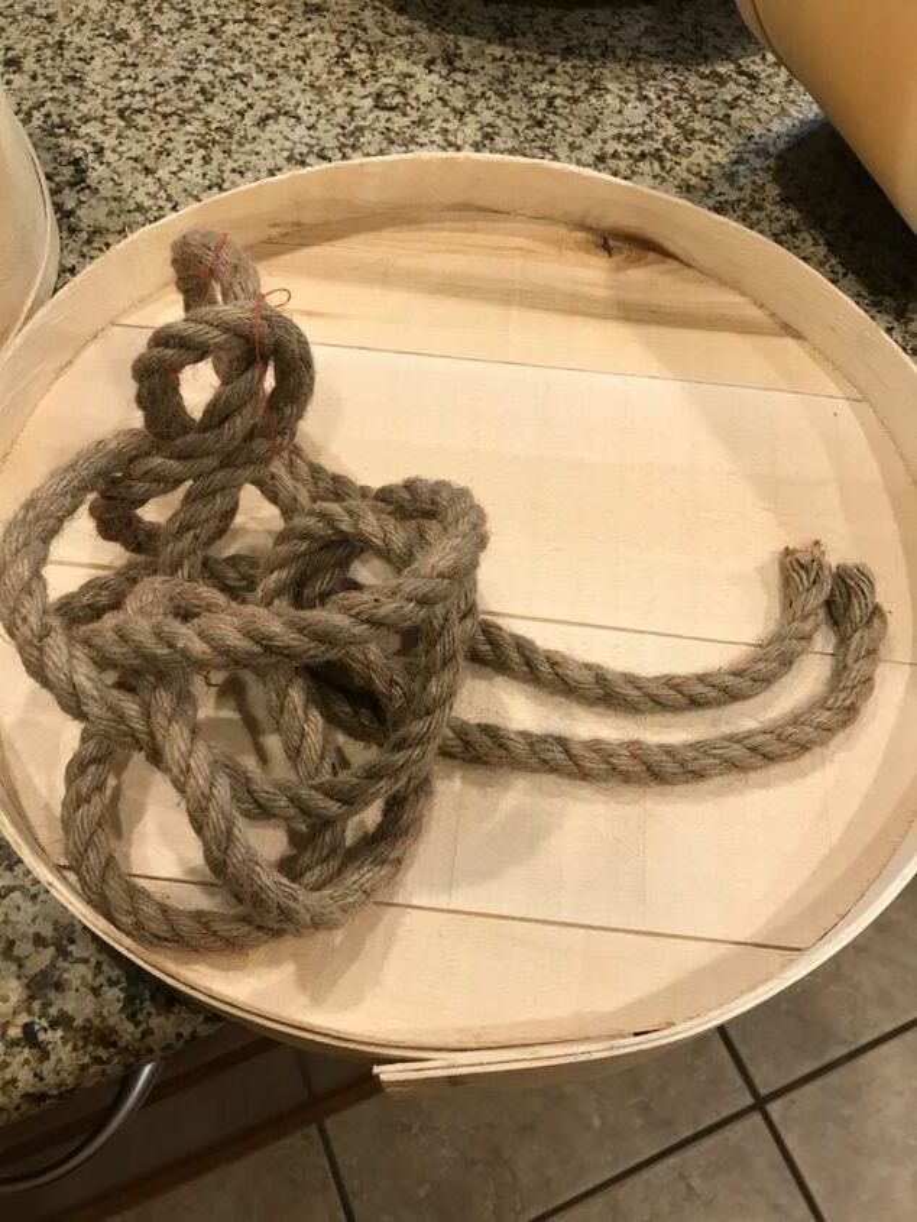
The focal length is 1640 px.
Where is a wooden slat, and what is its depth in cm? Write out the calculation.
Pixel: (521, 302)
Opposite edges: (128, 314), (845, 383)
Size in the image = sqrt((845 - 128)**2 + (383 - 314)**2) = 720 px
Real size ~ 34.0 cm
Depth = focal length * real size / size in the image = 1640 * 34.0 / 720 = 77.4 cm
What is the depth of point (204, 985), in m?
0.620
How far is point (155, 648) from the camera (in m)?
0.577
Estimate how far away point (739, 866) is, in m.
0.656
